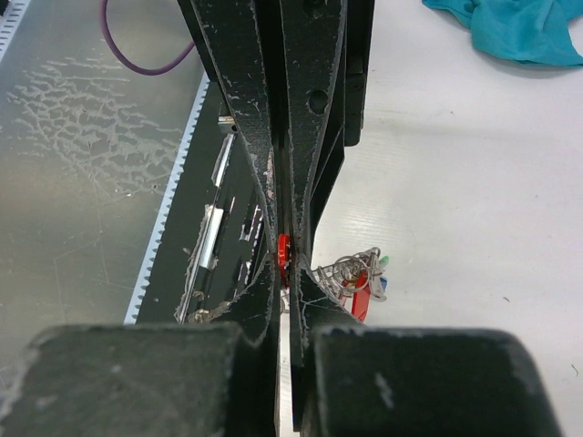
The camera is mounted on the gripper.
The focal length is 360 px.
[request] What is the depth value of the spot at pixel x=303, y=254?
[reply] 0.144 m
[request] What is the depth value of the spot at pixel x=534, y=121?
[reply] 0.391 m
[request] What is the depth value of the spot at pixel x=387, y=248?
[reply] 0.376 m
[request] What is the depth value of the spot at pixel x=112, y=163?
[reply] 0.453 m
[request] What is the depth value of the spot at pixel x=563, y=198?
[reply] 0.363 m
